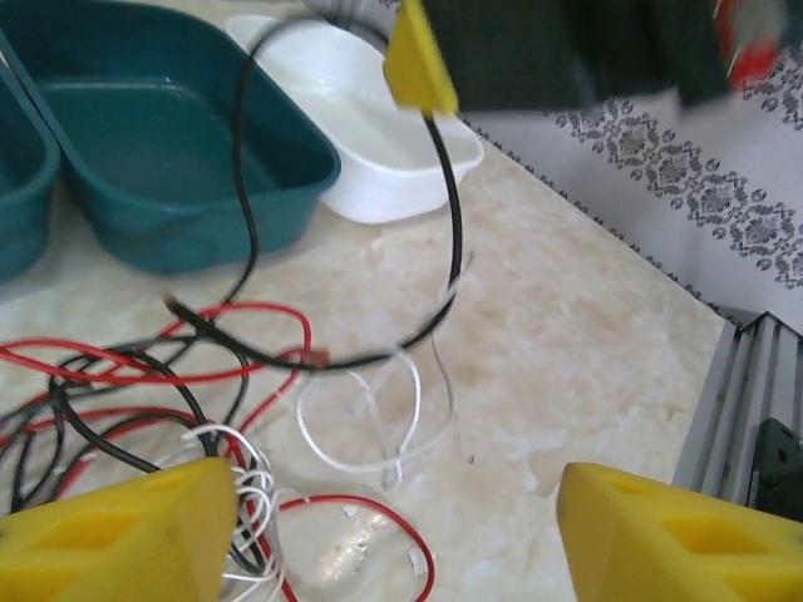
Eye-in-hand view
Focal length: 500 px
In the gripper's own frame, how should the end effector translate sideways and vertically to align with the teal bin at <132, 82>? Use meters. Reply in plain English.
You'd move 0.224 m left and 0.060 m up.

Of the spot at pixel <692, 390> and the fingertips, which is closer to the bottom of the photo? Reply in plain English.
The fingertips are closer to the bottom edge than the spot at pixel <692, 390>.

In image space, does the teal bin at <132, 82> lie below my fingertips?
No.

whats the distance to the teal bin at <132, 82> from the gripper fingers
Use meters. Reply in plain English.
0.448 m away.

